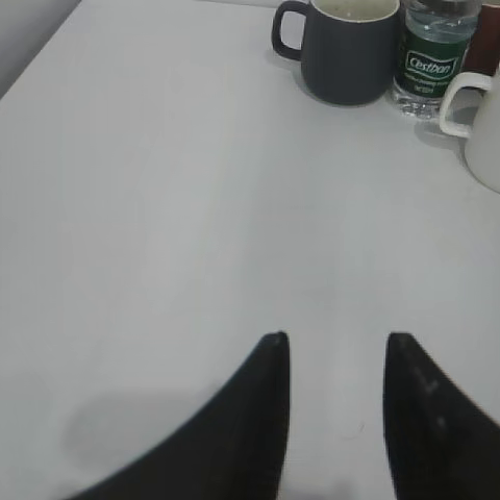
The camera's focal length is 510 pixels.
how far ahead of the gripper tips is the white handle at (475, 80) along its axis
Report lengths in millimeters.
313 mm
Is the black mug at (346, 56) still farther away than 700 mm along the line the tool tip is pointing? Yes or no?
No
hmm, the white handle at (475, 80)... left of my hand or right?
Right
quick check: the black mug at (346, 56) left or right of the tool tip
Right
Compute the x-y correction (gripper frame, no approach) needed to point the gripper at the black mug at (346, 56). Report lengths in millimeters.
Right: 14 mm; up: 58 mm
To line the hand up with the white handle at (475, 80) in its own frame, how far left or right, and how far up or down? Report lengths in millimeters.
Right: 111 mm; up: 43 mm
